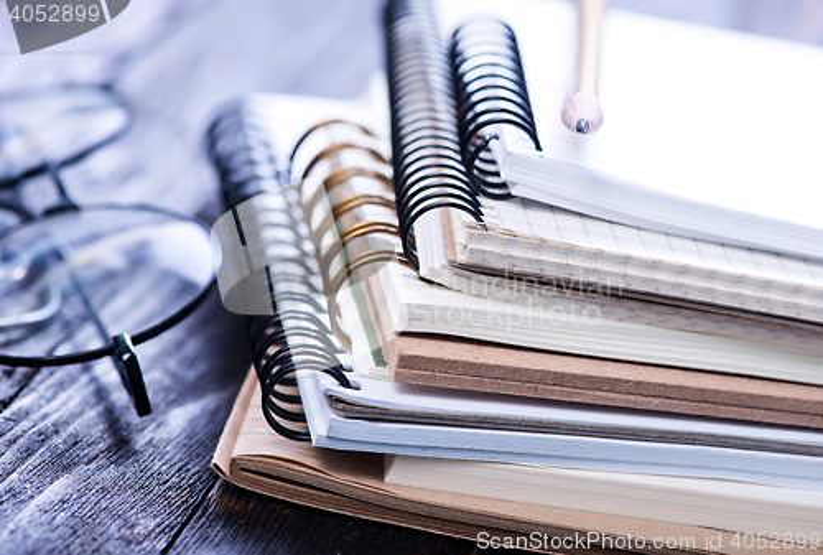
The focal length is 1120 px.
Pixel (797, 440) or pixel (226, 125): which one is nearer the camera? pixel (797, 440)
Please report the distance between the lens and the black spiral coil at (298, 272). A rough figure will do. around 15 inches
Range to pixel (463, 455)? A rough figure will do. around 13 inches
